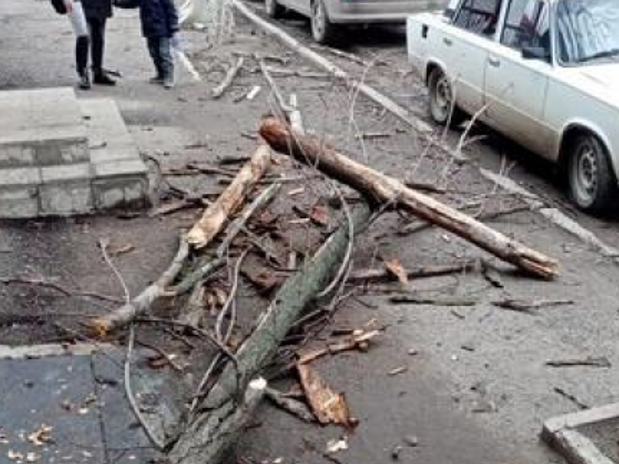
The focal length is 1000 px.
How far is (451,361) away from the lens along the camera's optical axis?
5.43 metres

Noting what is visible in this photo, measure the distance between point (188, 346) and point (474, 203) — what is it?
3.18m

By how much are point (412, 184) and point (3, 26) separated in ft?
34.6

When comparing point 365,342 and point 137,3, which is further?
point 137,3

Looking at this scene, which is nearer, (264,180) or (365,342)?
(365,342)

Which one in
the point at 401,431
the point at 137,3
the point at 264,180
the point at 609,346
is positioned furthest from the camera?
the point at 137,3

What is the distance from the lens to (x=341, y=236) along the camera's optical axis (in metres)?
6.13

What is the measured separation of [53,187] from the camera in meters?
7.27

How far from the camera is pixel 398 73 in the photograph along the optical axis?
13569mm

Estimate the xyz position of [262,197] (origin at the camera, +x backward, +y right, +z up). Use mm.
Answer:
(-6999, -322, 239)

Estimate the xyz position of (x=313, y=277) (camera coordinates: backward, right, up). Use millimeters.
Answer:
(-5715, 28, -262)

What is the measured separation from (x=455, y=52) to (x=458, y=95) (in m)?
0.43

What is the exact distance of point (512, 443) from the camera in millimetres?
4573

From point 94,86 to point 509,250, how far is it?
269 inches

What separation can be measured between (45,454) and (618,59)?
227 inches

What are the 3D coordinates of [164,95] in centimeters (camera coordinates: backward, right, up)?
(-1154, -162, 154)

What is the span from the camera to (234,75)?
1239 centimetres

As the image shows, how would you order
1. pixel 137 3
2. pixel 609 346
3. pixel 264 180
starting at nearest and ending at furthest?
pixel 609 346 < pixel 264 180 < pixel 137 3

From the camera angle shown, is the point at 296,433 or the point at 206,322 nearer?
the point at 296,433

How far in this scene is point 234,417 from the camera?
14.3 ft

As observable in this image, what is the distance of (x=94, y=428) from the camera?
4598 millimetres

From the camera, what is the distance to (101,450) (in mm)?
4429

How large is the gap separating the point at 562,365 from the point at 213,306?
207 centimetres
